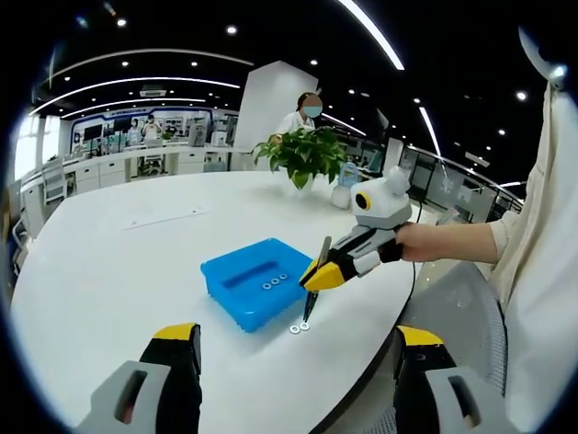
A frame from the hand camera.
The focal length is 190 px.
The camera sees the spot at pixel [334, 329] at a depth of 10.0 inches.
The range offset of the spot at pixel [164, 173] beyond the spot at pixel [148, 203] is 114.5 inches.
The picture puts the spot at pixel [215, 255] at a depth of 15.0 inches.
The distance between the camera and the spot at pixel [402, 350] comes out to 2.6 inches.
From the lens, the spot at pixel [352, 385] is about 6.4 inches away.
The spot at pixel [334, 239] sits 21.5 inches from the camera.
